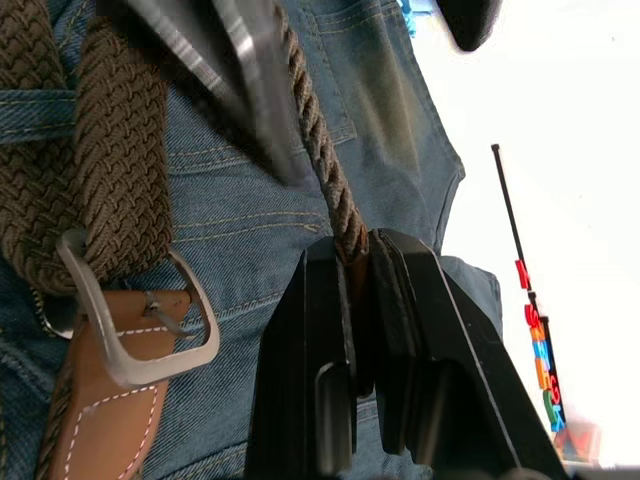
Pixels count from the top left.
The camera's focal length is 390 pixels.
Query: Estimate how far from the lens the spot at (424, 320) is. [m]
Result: 0.063
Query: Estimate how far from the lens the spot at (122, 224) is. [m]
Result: 0.113
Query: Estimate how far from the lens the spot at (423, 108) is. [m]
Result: 0.399
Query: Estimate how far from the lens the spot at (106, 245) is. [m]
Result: 0.109
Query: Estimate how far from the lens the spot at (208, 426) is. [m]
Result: 0.146
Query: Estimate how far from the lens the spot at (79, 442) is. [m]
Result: 0.096
